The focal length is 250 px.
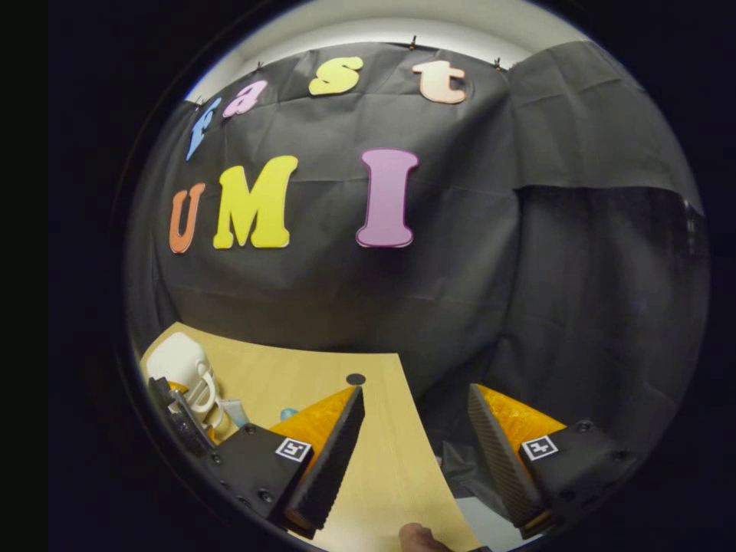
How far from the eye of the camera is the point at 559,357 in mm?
527

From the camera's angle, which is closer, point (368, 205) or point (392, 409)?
point (392, 409)

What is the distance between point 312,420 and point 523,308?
77.9 centimetres

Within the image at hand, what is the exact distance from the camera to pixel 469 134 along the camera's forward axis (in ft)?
2.197

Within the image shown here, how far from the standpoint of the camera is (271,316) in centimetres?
74.5

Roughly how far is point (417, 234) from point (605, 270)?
1.753 feet

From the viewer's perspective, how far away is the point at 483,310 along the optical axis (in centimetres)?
76.5

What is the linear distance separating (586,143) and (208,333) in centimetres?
138.0

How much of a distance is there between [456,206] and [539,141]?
15.80 inches

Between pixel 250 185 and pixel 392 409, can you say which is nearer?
pixel 392 409

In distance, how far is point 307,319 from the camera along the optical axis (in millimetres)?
750

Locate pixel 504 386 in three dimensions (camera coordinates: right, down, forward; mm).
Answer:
(473, 440, 719)

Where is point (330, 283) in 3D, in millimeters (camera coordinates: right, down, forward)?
(-110, 21, 729)

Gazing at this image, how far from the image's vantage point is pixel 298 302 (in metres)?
0.739

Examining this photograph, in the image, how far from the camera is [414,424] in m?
0.452

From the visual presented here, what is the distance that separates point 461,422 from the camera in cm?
85.6

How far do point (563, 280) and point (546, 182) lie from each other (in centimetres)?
34.6

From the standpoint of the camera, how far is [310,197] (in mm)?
685

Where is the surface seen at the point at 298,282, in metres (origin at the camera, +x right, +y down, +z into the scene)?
(-0.205, 0.017, 0.725)

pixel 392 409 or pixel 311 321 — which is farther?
pixel 311 321

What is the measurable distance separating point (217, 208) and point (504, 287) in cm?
100.1
